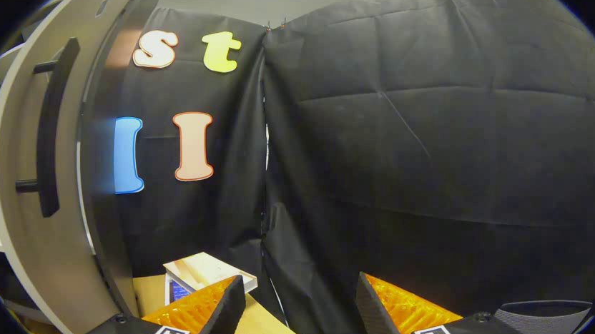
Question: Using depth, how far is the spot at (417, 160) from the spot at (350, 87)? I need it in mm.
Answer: Around 330 mm, point to point.

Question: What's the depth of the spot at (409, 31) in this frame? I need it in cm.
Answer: Roughly 50.9 cm.

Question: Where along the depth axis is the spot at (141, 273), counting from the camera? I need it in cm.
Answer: 63.4 cm, roughly.

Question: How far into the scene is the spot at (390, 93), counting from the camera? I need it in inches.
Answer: The camera is 22.5 in from the spot at (390, 93).

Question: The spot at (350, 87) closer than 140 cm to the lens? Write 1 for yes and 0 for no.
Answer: 1

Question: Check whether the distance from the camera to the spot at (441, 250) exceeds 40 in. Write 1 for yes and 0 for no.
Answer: 0

